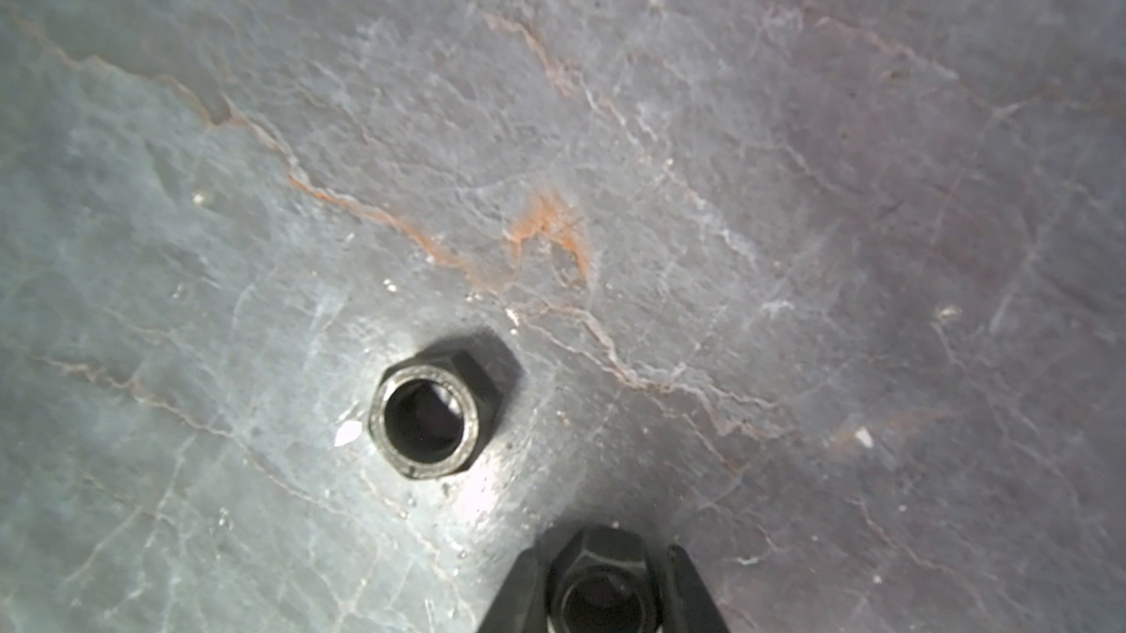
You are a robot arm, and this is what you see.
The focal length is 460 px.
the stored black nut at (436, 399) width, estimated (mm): 24
